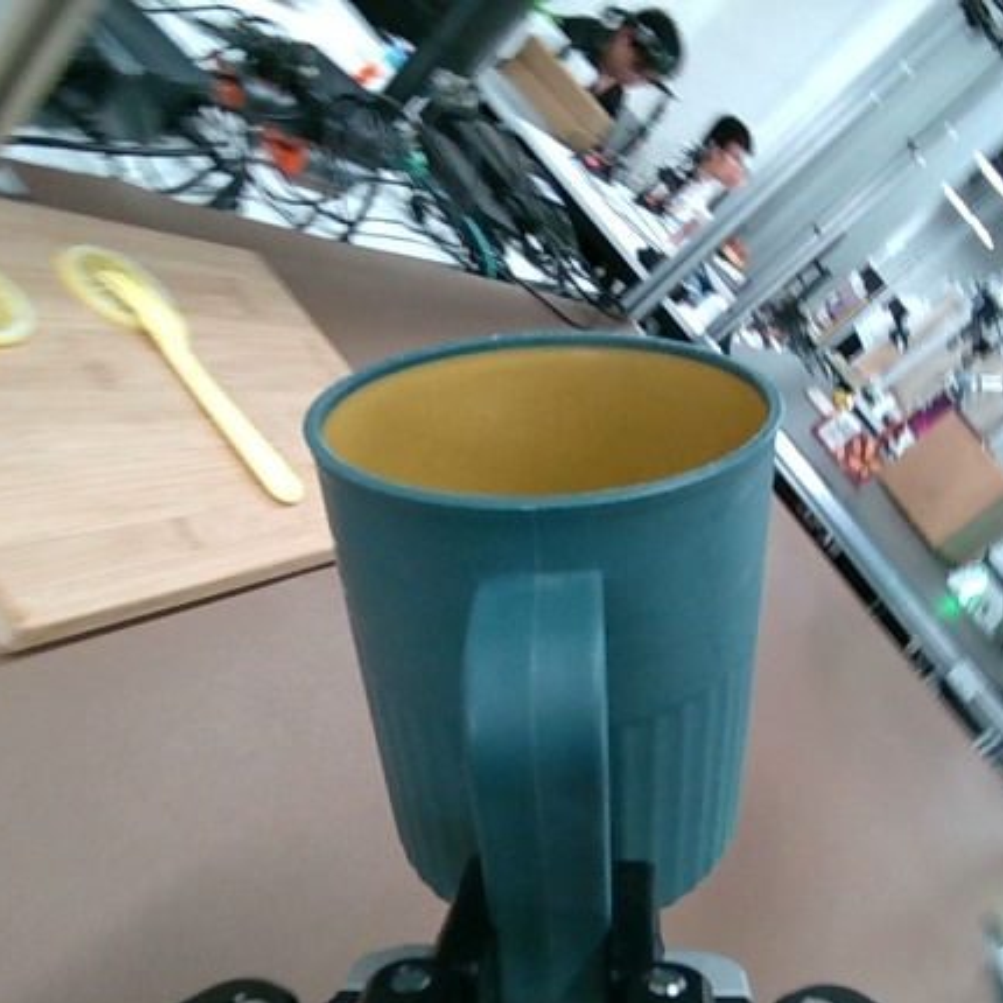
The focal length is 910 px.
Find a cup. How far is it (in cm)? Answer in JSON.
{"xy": [549, 500], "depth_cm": 12.5}
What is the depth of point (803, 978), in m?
0.599
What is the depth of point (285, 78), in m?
0.850
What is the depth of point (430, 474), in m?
0.185
